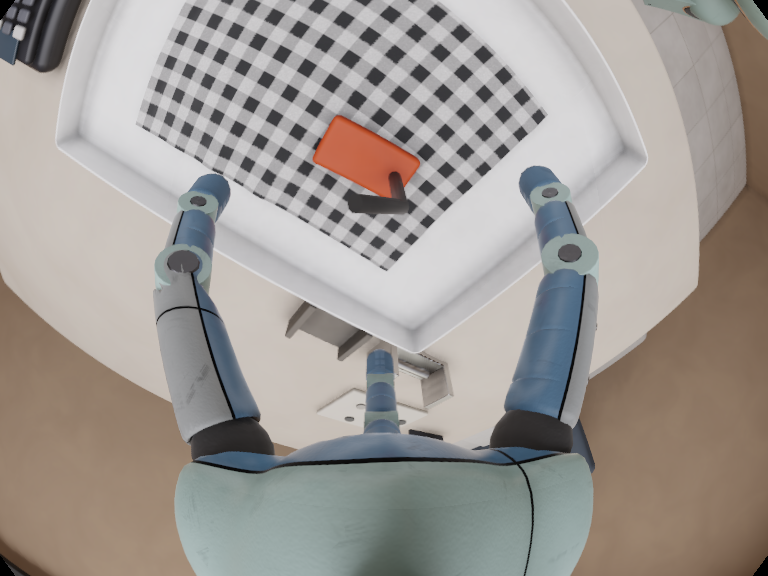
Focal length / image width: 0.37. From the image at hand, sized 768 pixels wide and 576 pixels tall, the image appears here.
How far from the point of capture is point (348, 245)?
0.313 m

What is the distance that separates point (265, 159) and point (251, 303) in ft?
0.715

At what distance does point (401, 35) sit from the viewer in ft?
0.563

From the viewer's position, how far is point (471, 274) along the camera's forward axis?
353 mm

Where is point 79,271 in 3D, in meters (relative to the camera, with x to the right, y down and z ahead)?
(-0.592, -0.032, 0.316)

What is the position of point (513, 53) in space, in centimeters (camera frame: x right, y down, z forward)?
(12.0, -21.8, 17.8)

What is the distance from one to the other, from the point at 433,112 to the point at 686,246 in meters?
0.571

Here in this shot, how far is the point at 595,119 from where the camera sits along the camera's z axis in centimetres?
21.0

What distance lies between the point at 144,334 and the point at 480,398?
767 millimetres

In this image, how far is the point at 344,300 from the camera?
355 mm

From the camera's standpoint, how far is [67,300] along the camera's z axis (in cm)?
36.3

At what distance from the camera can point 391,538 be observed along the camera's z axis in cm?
1.9

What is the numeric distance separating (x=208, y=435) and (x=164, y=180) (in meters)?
0.337

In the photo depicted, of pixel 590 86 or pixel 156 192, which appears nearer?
pixel 590 86

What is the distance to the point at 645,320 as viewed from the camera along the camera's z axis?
1.520ft

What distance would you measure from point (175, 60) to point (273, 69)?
11.3cm

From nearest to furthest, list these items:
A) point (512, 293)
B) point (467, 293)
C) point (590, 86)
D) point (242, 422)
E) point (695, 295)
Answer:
point (242, 422) → point (590, 86) → point (467, 293) → point (512, 293) → point (695, 295)

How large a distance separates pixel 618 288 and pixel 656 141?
27.1cm

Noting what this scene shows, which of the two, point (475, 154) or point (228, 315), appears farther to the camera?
point (228, 315)

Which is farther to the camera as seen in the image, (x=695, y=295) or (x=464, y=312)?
(x=695, y=295)

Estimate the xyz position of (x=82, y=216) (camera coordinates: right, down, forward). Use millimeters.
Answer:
(-476, -113, 250)

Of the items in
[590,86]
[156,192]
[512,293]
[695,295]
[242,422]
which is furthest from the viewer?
[695,295]

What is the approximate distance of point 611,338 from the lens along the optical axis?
1.617 ft
